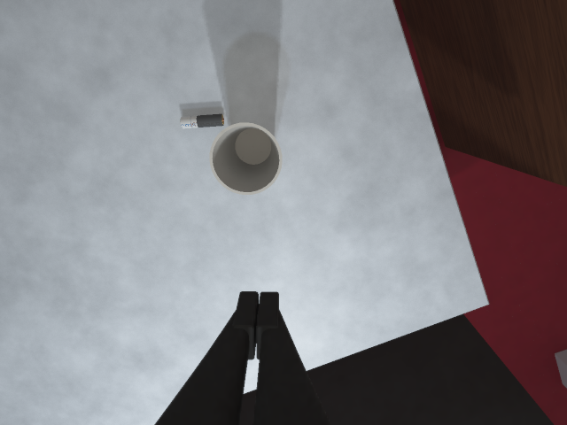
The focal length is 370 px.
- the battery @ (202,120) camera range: 44.5 centimeters
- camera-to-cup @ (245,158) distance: 46.9 centimeters
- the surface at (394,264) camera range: 51.9 centimeters
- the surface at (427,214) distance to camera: 49.7 centimeters
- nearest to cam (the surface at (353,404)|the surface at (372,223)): the surface at (372,223)
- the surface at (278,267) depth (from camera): 52.0 centimeters
